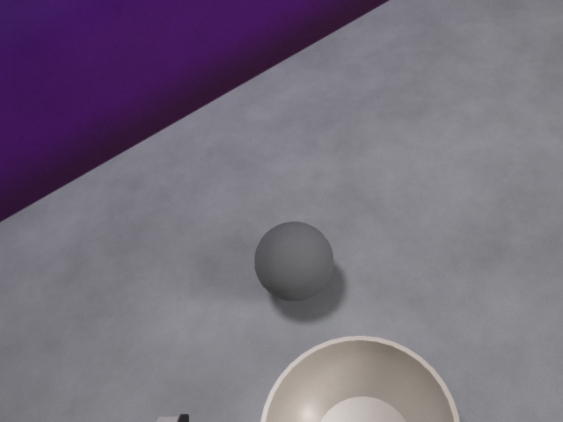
[request] Could you estimate how far the ball at pixel (294, 261) is from the camera? Use millimetres.
[reply] about 387 mm
[request] For this photo, is pixel (354, 232) or pixel (121, 95) closer to the camera?
[reply] pixel (354, 232)
[request] Give me the depth of pixel (89, 90). Use millimetres.
[reply] about 679 mm
[request] Could you tell me how far apart pixel (491, 396) and the ball at pixel (294, 261) really are? Use millimetres.
[reply] about 150 mm
[request] Please verify whether the lens is less than 700 mm from pixel (487, 52). Return a boolean.
[reply] true
[request] How far is pixel (442, 69) away from pixel (354, 232)? Use millimetres.
[reply] about 202 mm
